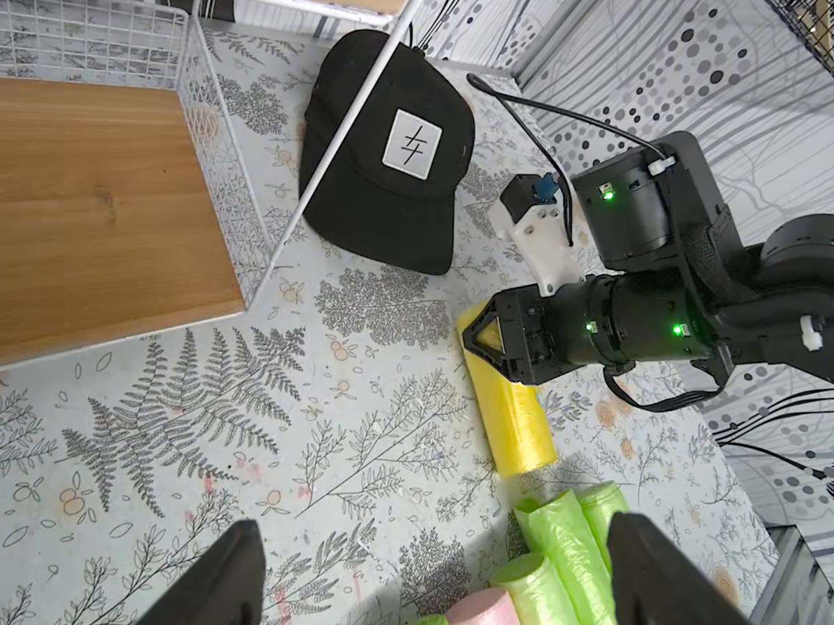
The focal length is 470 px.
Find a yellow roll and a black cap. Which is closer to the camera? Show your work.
Yellow roll: pixel (510, 409), depth ≈ 39.3 cm
Black cap: pixel (383, 204), depth ≈ 44.6 cm
Compare the depths: 39.3 < 44.6
Closer: yellow roll
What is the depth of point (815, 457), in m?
0.594
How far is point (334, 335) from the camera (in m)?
0.384
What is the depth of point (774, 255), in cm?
23.8
